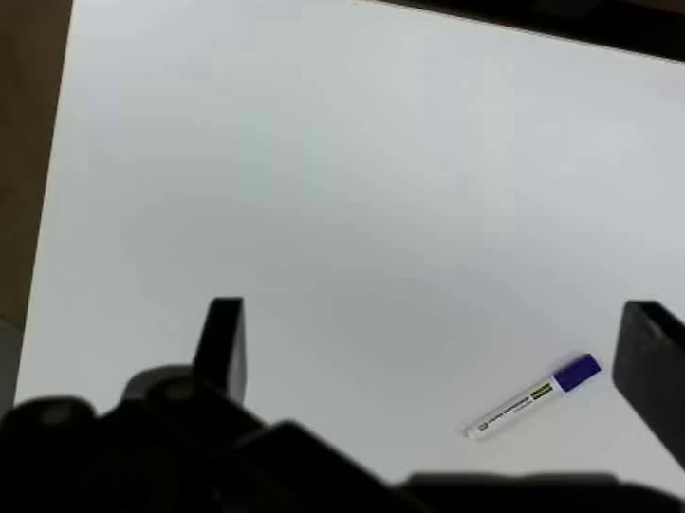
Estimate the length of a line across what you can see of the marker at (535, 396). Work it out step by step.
Physical size ≈ 13.5 cm
Endpoints: (468, 437), (596, 361)
Size in pixels = √((596 - 468)² + (437 - 361)²) = 149 px
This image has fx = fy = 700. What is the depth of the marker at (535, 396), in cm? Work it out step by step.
Depth = focal length · physical size / size in pixels = 700 · 13.5 / 149 = 63.4 cm
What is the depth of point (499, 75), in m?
0.592
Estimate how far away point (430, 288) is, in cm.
63.4
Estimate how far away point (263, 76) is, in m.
0.629
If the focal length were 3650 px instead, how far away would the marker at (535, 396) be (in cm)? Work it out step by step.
Depth = focal length · physical size / size in pixels = 3650 · 13.5 / 149 = 330.7 cm
